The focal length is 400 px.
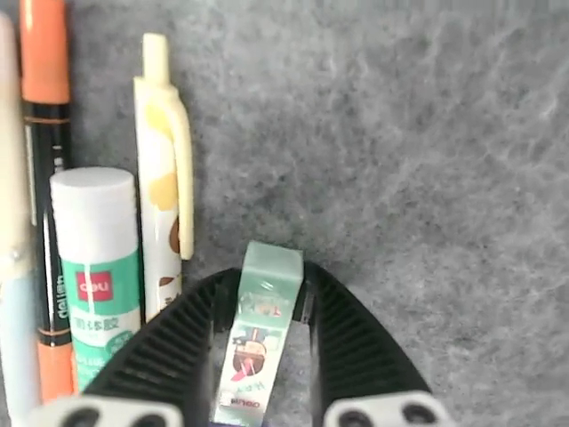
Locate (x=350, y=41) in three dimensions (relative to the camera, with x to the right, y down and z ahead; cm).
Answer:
(1.4, -4.3, 10.1)

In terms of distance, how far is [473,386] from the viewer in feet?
0.444

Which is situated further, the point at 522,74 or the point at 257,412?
the point at 257,412

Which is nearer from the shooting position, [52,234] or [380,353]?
[380,353]

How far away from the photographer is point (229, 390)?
122 mm

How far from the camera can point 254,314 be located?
11.2 centimetres

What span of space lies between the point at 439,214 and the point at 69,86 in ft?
0.353

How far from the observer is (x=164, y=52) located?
0.321 ft

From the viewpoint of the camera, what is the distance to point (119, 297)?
0.110m

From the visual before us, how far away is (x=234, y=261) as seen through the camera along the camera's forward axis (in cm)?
12.3

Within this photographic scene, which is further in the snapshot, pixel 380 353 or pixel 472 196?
pixel 472 196

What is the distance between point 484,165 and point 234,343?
86 mm

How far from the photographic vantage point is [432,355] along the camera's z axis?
132mm

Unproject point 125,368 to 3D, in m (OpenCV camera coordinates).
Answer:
(-0.035, 0.032, 0.084)

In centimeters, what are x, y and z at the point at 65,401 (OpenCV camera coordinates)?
(-4.1, 3.4, 7.2)

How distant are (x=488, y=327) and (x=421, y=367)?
0.025 m

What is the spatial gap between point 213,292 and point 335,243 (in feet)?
0.124

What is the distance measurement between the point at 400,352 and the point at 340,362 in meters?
0.014

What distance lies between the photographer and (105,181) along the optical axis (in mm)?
103

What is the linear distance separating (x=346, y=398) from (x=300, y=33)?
85 mm

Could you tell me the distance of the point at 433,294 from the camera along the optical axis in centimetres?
12.4
